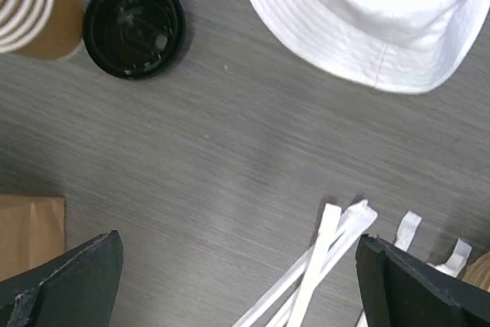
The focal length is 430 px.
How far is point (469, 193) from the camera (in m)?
0.381
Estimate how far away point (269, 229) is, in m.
0.393
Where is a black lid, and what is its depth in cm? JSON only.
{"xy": [134, 18], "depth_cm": 38.0}
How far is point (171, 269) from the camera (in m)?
0.400
